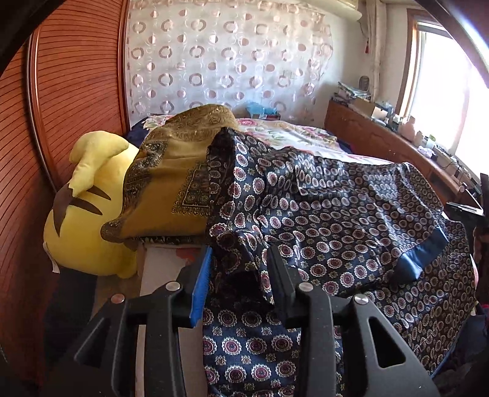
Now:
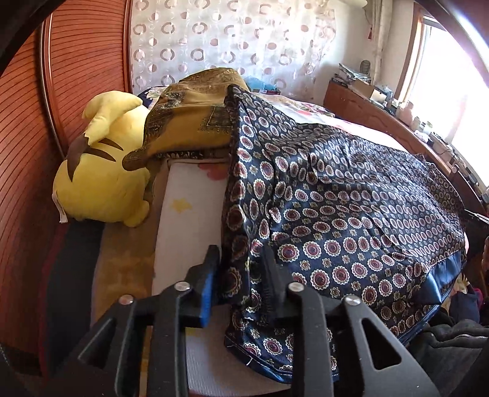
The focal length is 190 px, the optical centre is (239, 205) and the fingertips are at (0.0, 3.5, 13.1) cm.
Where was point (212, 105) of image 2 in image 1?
[193, 165]
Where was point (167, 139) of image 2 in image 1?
[140, 218]
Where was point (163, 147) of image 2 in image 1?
[135, 230]
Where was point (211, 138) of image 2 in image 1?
[187, 224]
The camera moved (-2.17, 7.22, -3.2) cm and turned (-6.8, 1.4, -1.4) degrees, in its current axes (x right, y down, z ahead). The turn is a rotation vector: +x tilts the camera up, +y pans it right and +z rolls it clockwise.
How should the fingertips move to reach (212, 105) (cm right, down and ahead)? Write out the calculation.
Match in image 1: (193, 165)
Lens distortion: too large to triangulate
Depth by eye ≈ 24.8 cm
Right of the camera ≈ -4.0 cm
Down from the camera ≈ -14.8 cm
Offset = (right, down, depth) − fingertips = (-4.0, -14.8, 24.8) − (0.0, 3.5, 13.1) = (-4.0, -18.3, 11.7) cm
Between the fingers? no
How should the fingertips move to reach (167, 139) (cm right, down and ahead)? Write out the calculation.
Match in image 1: (140, 218)
Lens distortion: too large to triangulate
Depth by eye ≈ 21.0 cm
Right of the camera ≈ -8.9 cm
Down from the camera ≈ -8.1 cm
Offset = (right, down, depth) − fingertips = (-8.9, -8.1, 21.0) − (0.0, 3.5, 13.1) = (-8.9, -11.6, 7.9) cm
Between the fingers? no
